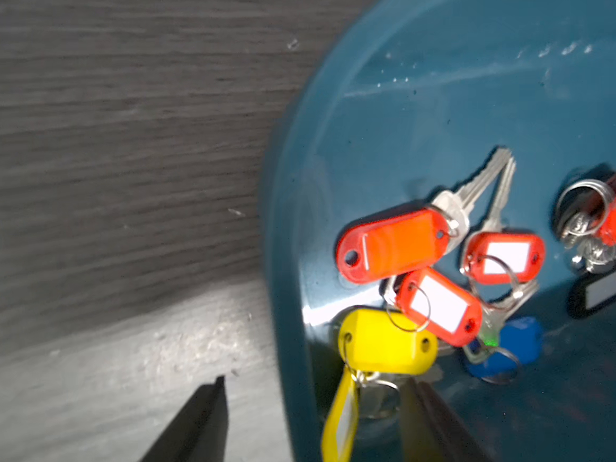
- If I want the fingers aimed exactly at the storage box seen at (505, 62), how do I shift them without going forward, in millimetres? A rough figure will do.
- right: 82 millimetres, up: 72 millimetres
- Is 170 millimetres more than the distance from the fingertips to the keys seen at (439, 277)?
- yes
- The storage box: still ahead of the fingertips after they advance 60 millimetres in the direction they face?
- yes
